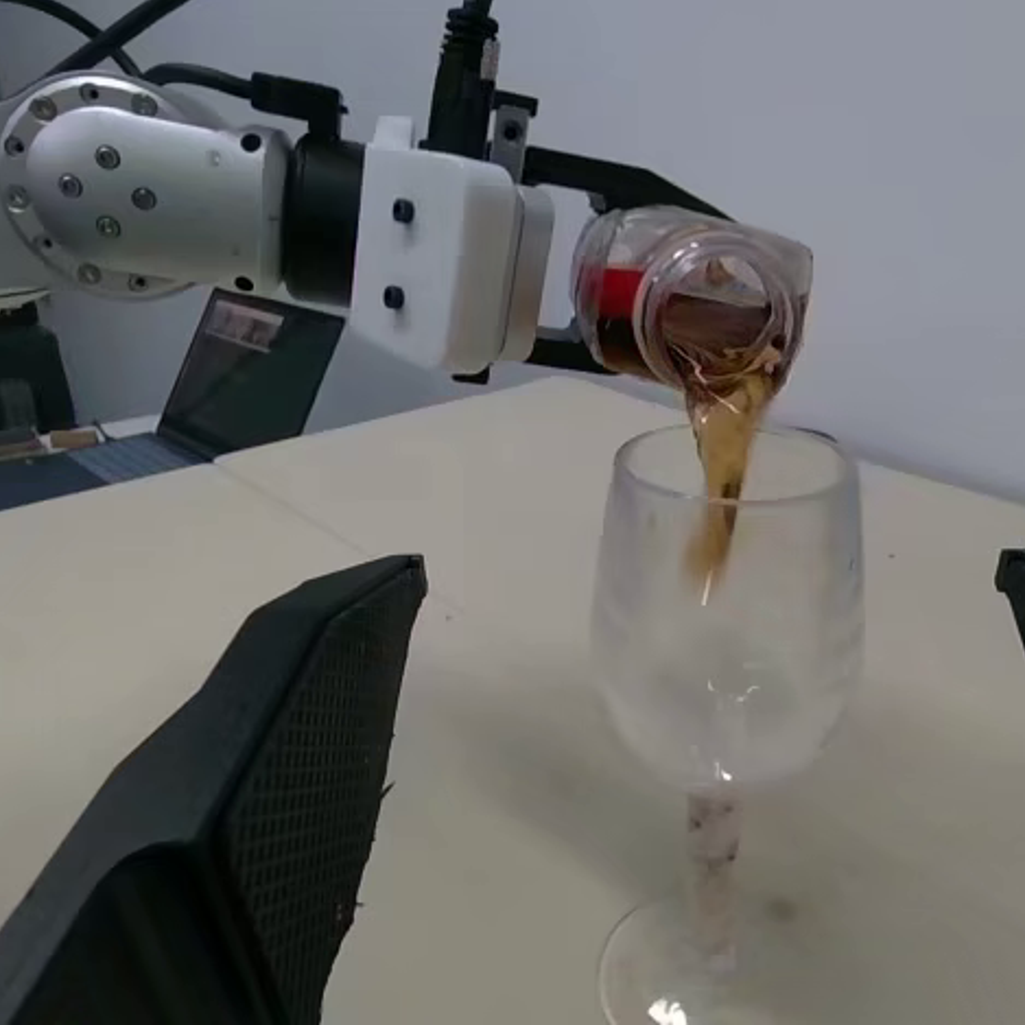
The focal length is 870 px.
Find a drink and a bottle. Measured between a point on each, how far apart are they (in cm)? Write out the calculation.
Drink: pixel (713, 446), depth ~ 21.5 cm
Bottle: pixel (682, 300), depth ~ 21.4 cm
Gap across the image ~ 3.7 cm
Depth gap = 21.5 - 21.4 = 0.1 cm
Distance = sqrt(gap across the image**2 + depth gap**2) = sqrt(3.7**2 + 0.1**2) = 3.7 cm
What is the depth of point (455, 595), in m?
0.497
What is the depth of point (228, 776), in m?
0.060
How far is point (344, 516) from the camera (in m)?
0.604
